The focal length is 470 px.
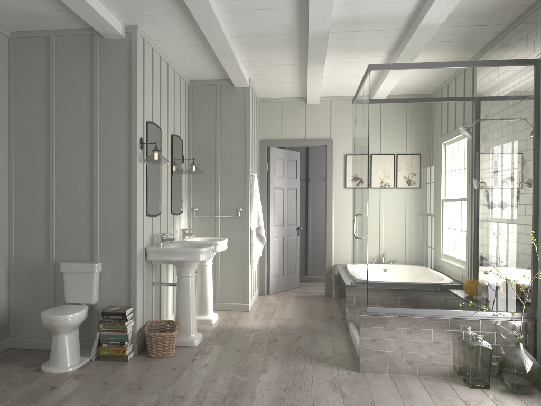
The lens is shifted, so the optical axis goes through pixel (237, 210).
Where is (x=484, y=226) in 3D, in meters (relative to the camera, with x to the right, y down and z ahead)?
(1.83, 0.12, 3.48)

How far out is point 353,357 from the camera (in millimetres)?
3950

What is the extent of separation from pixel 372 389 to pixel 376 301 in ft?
2.18

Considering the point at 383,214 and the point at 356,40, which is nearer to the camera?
the point at 383,214

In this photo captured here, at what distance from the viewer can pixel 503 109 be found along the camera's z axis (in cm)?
345

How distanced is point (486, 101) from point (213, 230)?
128 inches

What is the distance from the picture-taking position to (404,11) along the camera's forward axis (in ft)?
11.8

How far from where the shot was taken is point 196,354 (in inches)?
157

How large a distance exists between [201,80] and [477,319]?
3.92m

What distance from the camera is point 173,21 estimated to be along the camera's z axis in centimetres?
383

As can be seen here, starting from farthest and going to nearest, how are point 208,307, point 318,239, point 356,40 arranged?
point 318,239, point 208,307, point 356,40

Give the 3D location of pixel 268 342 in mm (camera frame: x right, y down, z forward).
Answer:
(287, 1231, 4359)

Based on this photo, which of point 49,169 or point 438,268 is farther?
point 49,169

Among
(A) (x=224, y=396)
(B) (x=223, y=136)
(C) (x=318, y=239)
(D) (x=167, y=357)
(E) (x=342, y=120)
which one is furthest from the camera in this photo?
(C) (x=318, y=239)

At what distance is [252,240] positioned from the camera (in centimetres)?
572

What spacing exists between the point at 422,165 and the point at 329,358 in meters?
1.74

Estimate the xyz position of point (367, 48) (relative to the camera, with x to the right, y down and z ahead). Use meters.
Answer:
(1.24, -1.55, 4.46)

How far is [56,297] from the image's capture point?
4.07 metres

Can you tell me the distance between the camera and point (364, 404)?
3.02m

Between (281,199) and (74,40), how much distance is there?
374cm

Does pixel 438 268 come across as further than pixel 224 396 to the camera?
Yes

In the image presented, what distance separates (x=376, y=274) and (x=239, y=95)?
9.62 feet

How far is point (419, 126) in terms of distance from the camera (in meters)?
3.53
